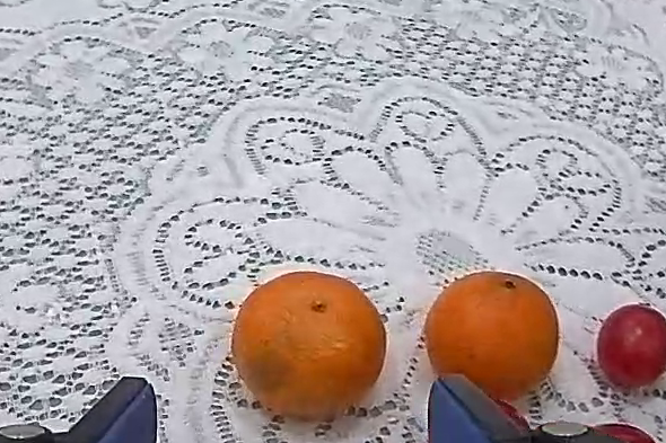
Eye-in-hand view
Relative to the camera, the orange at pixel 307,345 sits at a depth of 24.5 cm.
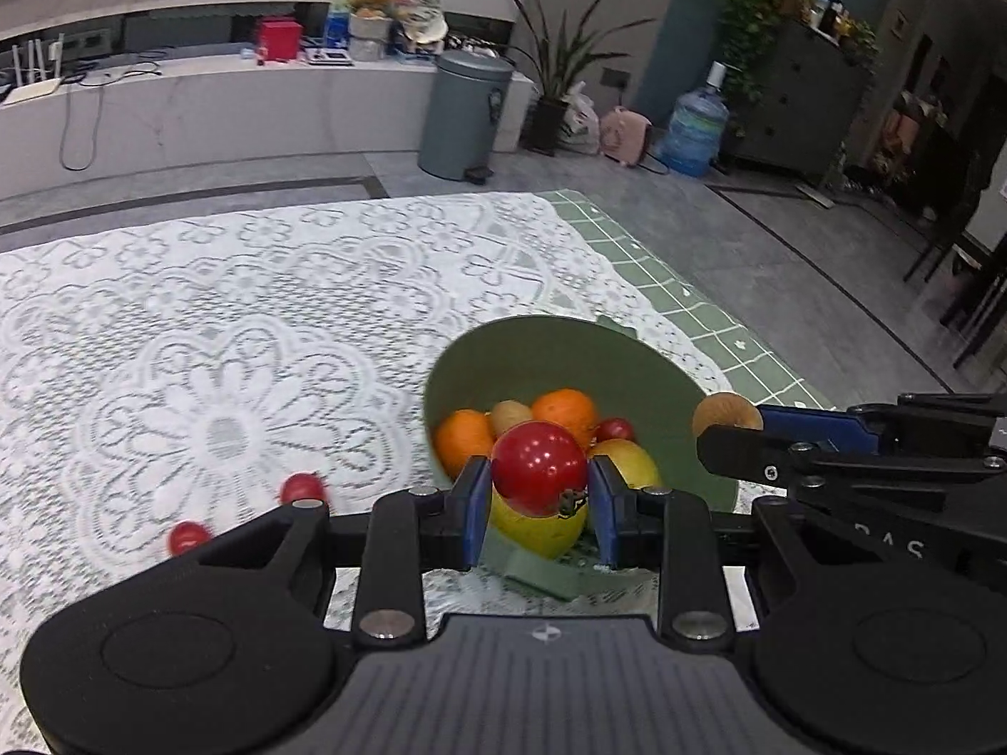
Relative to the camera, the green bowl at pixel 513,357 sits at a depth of 36.8 cm.
